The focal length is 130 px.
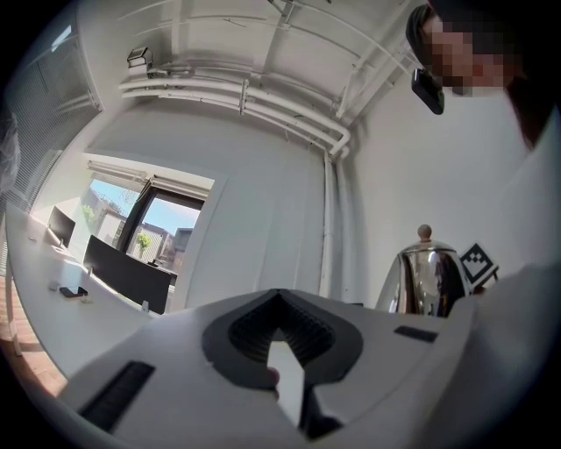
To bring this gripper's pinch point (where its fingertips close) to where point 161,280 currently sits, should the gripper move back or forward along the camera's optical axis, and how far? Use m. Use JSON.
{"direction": "forward", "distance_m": 0.426}

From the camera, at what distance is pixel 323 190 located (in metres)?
1.406

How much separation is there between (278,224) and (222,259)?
1.672 feet

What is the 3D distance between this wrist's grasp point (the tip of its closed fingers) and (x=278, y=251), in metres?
0.921

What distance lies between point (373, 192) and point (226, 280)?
1.654 meters

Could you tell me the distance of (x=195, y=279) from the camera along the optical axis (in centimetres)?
76.1

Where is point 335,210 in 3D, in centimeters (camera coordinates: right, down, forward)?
(59.6, -13.9, 134.9)

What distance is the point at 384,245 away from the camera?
40.14 inches

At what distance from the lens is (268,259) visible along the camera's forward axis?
972 millimetres

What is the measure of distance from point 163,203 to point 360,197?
2.168m

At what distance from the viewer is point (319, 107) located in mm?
1647

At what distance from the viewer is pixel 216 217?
3.109 ft

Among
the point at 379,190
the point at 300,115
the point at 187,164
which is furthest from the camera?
the point at 300,115

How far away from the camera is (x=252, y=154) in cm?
126.2

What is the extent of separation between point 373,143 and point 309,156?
89.6 centimetres

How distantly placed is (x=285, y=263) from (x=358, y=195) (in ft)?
4.082

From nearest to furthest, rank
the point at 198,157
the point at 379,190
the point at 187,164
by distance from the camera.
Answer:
1. the point at 187,164
2. the point at 198,157
3. the point at 379,190

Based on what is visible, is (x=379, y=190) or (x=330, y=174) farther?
(x=330, y=174)

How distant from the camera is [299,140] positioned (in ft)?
5.260

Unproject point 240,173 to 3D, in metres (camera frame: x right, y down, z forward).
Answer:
(-0.356, -0.465, 1.140)

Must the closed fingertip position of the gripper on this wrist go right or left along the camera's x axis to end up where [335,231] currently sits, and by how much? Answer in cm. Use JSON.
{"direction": "right", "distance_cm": 53.9}

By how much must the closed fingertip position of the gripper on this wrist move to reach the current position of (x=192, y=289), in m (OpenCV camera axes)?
(-0.585, 0.385, 0.621)

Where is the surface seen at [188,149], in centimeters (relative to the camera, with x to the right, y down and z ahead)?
(-90.1, -73.4, 104.9)

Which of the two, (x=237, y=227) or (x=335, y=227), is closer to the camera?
(x=237, y=227)

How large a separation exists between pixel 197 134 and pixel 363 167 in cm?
203.0

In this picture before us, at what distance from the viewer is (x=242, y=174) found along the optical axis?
1.142 metres

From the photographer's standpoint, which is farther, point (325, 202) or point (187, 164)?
point (325, 202)
